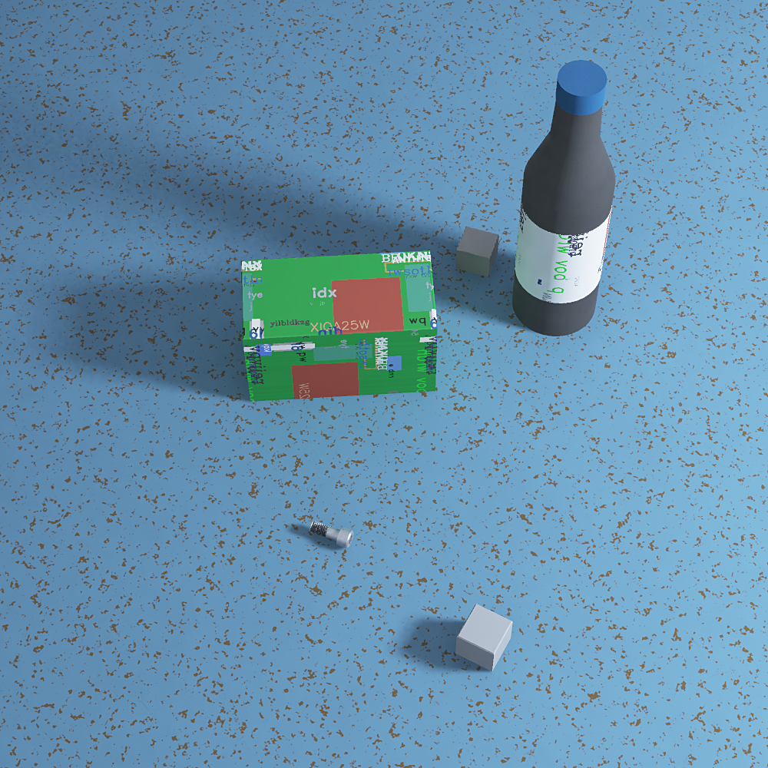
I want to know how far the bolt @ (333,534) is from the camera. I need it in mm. 1141 mm
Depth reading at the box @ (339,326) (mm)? 1151 mm
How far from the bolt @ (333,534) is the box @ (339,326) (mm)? 137 mm
